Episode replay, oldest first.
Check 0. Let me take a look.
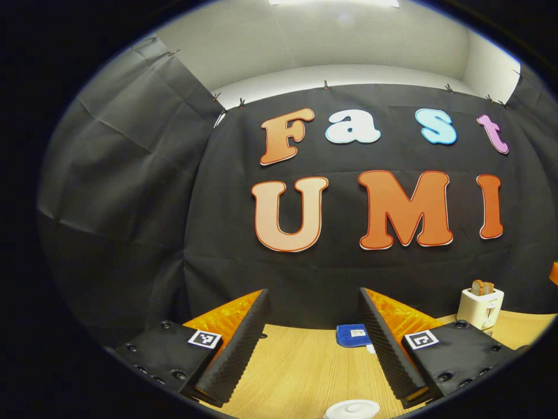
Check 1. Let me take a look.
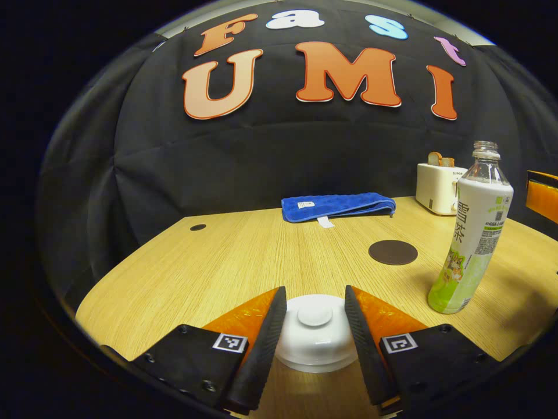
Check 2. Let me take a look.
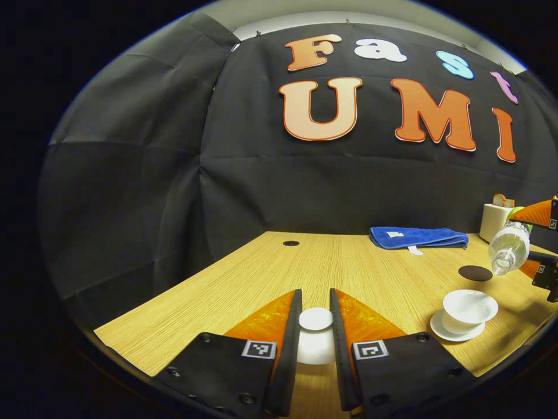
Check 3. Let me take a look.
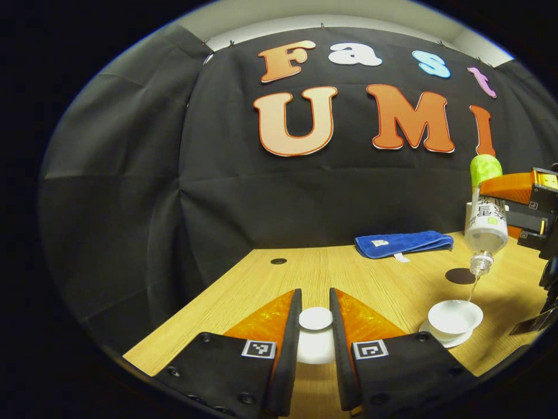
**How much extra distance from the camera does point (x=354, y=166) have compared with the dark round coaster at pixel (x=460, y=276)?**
335 mm

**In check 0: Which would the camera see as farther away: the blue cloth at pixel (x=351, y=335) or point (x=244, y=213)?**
point (x=244, y=213)

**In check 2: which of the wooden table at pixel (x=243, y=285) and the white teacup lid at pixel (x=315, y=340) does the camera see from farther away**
the wooden table

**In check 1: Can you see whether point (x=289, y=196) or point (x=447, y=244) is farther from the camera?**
point (x=289, y=196)

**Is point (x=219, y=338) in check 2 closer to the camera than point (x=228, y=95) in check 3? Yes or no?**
yes

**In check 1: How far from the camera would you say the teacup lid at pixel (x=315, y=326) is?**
104 mm

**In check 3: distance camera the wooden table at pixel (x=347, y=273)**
453 mm

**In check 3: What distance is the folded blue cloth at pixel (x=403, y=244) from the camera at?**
531 mm

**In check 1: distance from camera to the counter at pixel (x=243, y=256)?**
378 mm

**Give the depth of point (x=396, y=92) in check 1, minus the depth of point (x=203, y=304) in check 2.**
155 mm

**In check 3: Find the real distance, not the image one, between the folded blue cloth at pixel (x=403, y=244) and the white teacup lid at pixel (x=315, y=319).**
598 mm

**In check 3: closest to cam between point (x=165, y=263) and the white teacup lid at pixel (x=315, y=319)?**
the white teacup lid at pixel (x=315, y=319)

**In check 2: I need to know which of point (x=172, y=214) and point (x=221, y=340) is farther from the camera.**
point (x=172, y=214)

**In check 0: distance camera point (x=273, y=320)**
649 mm

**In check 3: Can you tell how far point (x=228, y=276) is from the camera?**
505 mm

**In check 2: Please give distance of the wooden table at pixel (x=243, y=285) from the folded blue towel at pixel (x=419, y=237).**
561 mm

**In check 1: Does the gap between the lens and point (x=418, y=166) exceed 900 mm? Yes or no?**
no

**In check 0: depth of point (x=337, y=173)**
658 mm

